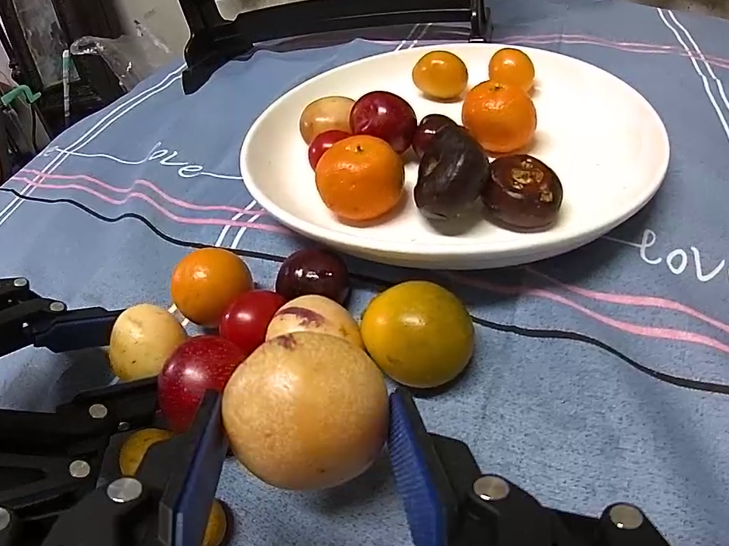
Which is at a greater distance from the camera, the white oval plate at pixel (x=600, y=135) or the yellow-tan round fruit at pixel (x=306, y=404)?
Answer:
The white oval plate.
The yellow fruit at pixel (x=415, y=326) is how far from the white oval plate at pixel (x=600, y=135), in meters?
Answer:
0.198 m.
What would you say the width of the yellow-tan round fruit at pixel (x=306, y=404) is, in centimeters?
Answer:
4.1 cm.
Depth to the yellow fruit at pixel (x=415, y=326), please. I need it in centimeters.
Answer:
15.5 cm.
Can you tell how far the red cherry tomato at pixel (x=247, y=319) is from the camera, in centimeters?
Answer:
18.7 cm.
